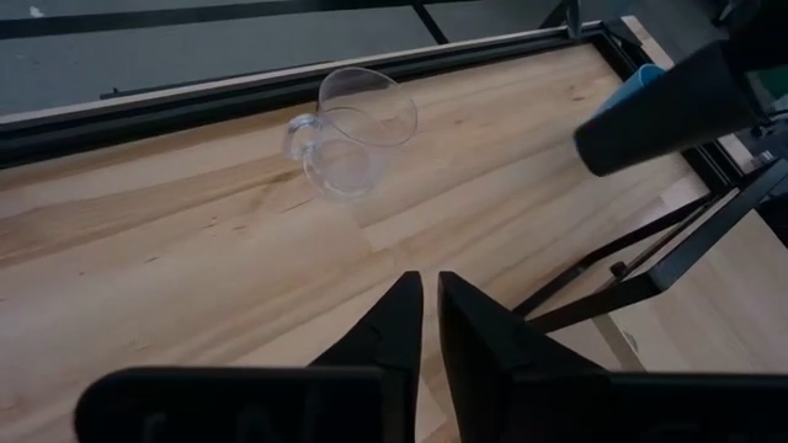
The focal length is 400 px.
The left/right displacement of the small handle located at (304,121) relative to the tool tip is 0.072m left.
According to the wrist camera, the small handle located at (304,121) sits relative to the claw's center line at 0.030m up.
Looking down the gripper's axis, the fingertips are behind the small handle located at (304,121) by 0.176m.
